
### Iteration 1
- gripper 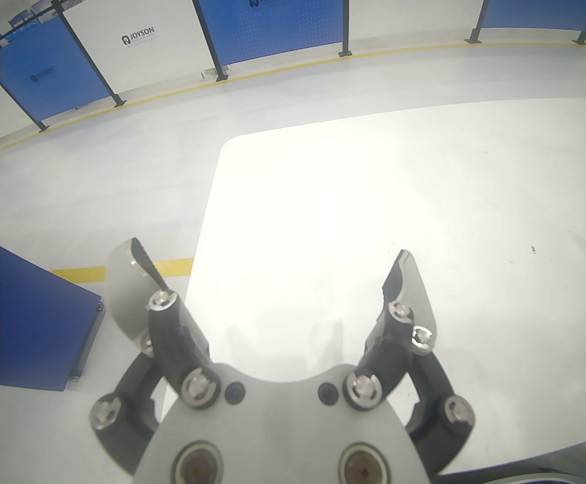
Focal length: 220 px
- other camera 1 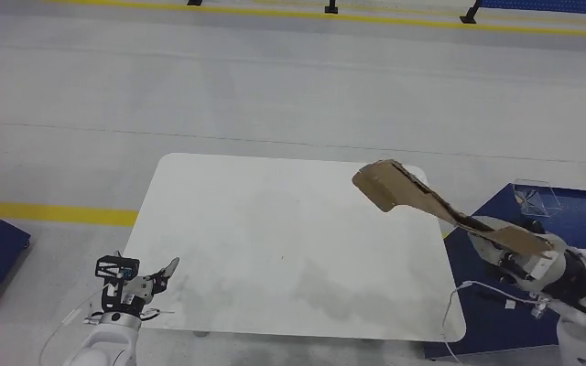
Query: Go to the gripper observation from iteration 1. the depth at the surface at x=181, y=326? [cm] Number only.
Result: 7.7
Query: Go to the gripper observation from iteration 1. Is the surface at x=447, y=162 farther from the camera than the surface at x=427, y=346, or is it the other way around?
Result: surface at x=447, y=162

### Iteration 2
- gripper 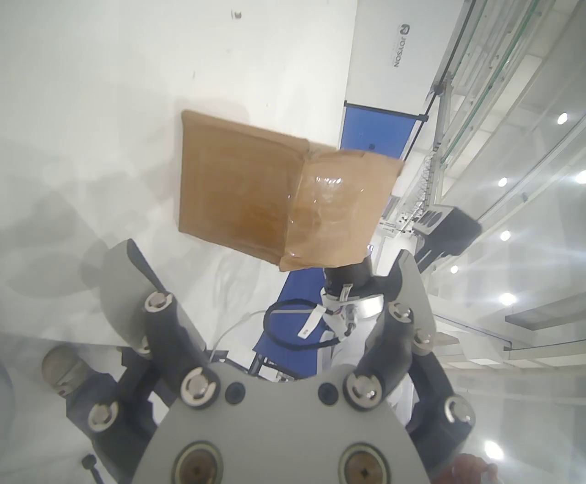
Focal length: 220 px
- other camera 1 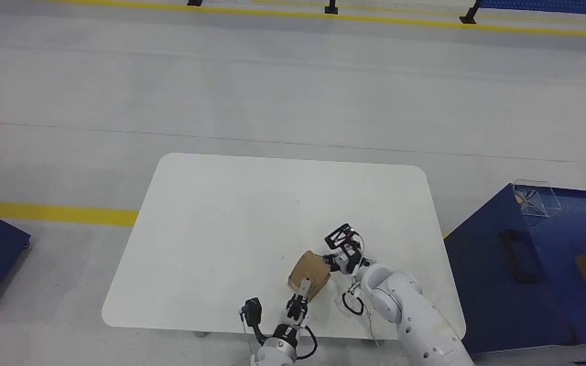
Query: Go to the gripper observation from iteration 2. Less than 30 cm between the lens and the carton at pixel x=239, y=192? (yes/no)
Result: yes
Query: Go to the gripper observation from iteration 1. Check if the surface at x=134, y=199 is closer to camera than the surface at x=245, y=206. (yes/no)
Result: no
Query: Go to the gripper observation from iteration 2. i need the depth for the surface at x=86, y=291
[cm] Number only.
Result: 10.6
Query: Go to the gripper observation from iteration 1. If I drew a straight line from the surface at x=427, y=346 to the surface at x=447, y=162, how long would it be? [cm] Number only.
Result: 42.5
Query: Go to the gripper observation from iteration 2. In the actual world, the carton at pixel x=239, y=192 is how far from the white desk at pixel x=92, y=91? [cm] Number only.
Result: 7.4
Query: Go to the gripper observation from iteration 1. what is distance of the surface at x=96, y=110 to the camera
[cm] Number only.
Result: 295.9
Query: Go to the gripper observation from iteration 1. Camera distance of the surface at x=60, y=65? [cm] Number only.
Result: 248.2
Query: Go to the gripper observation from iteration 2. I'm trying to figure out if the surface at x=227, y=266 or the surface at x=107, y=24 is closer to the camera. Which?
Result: surface at x=107, y=24
